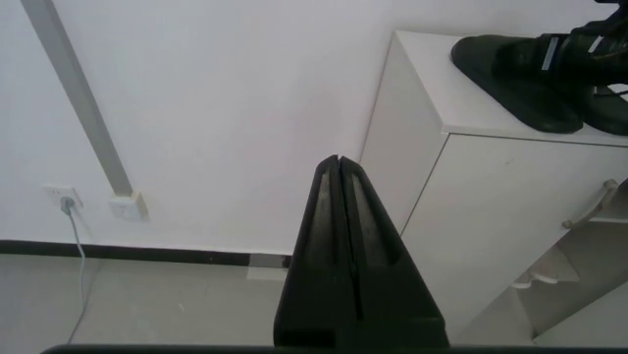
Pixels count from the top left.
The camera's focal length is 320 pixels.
Input: What's the z-distance of the surface at 52,327 from the camera?
Options: 2068 mm | 4385 mm | 9300 mm | 975 mm
Output: 975 mm
Input: Find the real distance, not the image one, between the surface at 497,289 and the surface at 165,98.
Options: 2395 mm | 1178 mm | 826 mm | 1679 mm
Output: 826 mm
Input: In this photo, does the surface at 165,98 lie less than 370 mm from the point the shot was taken from?
Options: Yes | No
Output: No
Input: Which is the far one, the surface at 312,37 or the surface at 553,100?
Options: the surface at 312,37 | the surface at 553,100
Output: the surface at 312,37
Input: Checking: how far is the surface at 480,307 from my camera right now?
Options: 433 mm | 740 mm
Output: 740 mm
Input: is the surface at 386,65 closer than 400 mm to the camera
Options: No | Yes
Output: No
Input: How far does the surface at 497,289 lie from the point of view of this shot?
Options: 680 mm | 1779 mm | 1099 mm | 420 mm
Output: 680 mm
